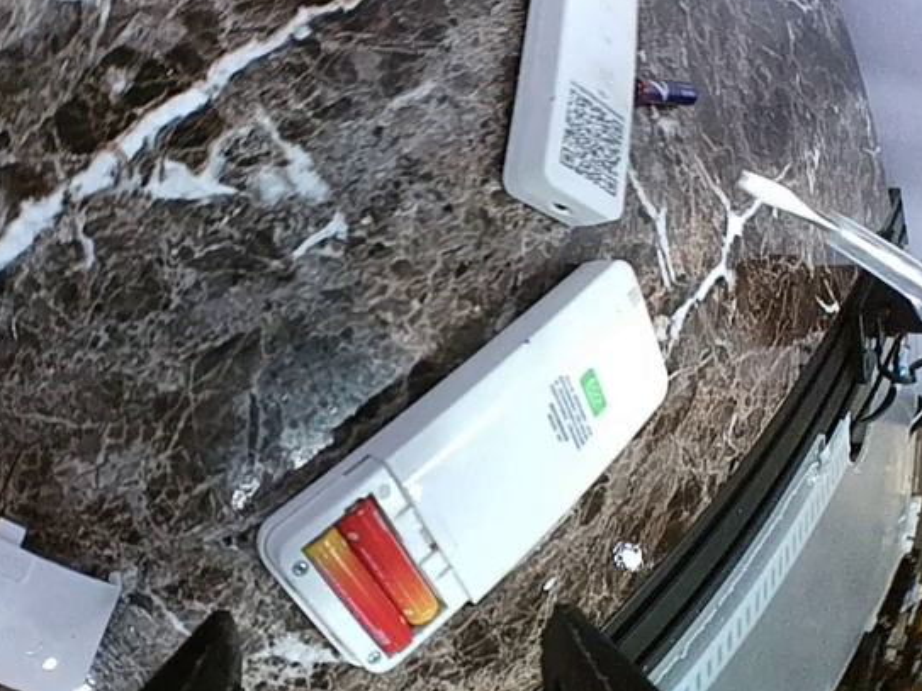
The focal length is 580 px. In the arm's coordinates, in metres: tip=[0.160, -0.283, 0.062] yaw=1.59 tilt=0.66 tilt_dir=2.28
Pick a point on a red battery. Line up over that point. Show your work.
Red battery: pixel (374, 542)
Where the gripper would land: (308, 563)
Error right in the image ~ 0.017 m
Error up in the image ~ 0.002 m
Image right, in the arm's axes = (cos(yaw), sin(yaw)) = (cos(1.59), sin(1.59)) = (-0.019, 1.000)
Image up, in the arm's axes = (-sin(yaw), cos(yaw)) = (-1.000, -0.019)
Move = error right * image right + error up * image up = 0.017 * (-0.019, 1.000) + 0.002 * (-1.000, -0.019) = (-0.002, 0.017) m
New position = tip + move = (0.160, -0.283) + (-0.002, 0.017) = (0.158, -0.266) m
Distance to move = sqrt((-0.002)**2 + 0.017**2) = 0.017 m
Already lined up (within 0.02 m)? 0.017 < 0.02, so yes
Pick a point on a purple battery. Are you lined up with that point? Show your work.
Purple battery: pixel (651, 92)
Where the gripper would land: (308, 563)
Error right in the image ~ 0.141 m
Error up in the image ~ 0.138 m
Image right, in the arm's axes = (cos(yaw), sin(yaw)) = (cos(1.59), sin(1.59)) = (-0.019, 1.000)
Image up, in the arm's axes = (-sin(yaw), cos(yaw)) = (-1.000, -0.019)
Move = error right * image right + error up * image up = 0.141 * (-0.019, 1.000) + 0.138 * (-1.000, -0.019) = (-0.141, 0.138) m
New position = tip + move = (0.160, -0.283) + (-0.141, 0.138) = (0.019, -0.145) m
Distance to move = sqrt((-0.141)**2 + 0.138**2) = 0.197 m
Lined up (within 0.02 m)? 0.197 >= 0.02, so no
